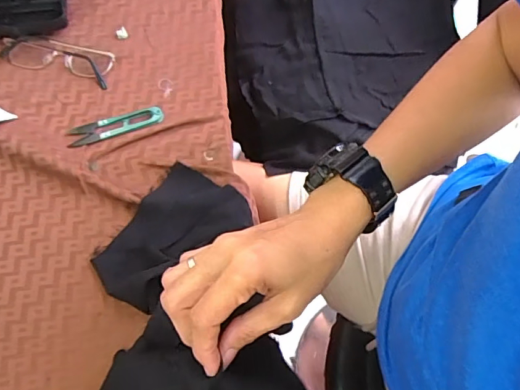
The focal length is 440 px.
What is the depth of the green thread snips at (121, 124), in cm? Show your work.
Opposite edges: (69, 144), (164, 117)
Actual size: about 10.6 cm
Apparent size = sqrt((164 - 69)^2 + (144 - 117)^2) = 99 px
Depth = focal length * actual size / apparent size = 440 * 10.6 / 99 = 47.1 cm
